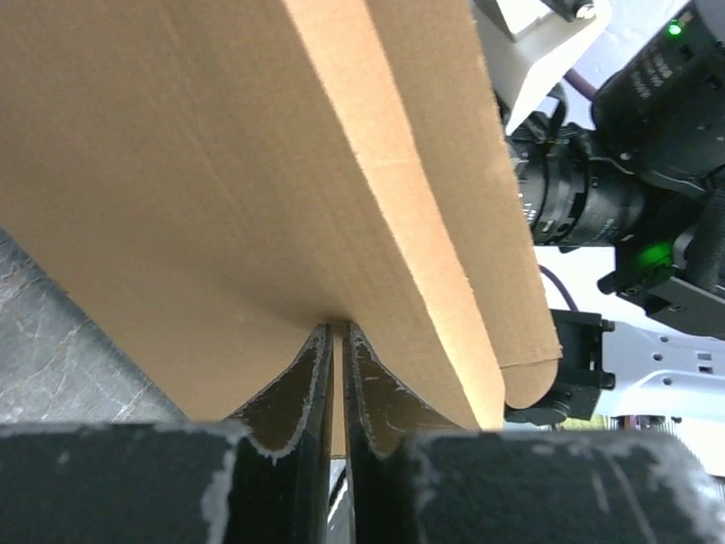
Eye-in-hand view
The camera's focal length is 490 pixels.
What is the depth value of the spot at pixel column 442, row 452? ~3.3 centimeters.
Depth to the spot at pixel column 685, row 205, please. ~23.2 centimeters.
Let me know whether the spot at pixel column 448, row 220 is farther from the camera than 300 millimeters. No.
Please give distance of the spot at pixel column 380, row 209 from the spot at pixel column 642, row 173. ~15.4 centimeters.
